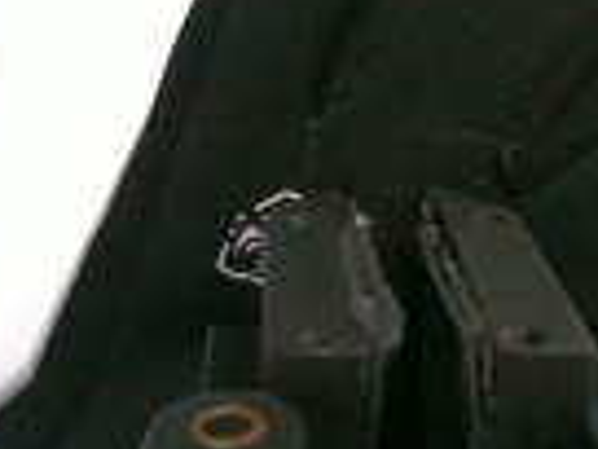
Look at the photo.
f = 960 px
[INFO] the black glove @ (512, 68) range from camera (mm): 129
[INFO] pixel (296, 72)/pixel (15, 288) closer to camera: pixel (296, 72)
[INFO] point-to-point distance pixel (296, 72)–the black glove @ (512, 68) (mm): 29
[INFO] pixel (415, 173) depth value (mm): 128
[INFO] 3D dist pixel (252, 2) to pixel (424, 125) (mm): 30
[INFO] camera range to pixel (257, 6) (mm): 133
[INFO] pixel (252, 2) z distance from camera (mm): 134
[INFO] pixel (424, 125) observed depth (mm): 129
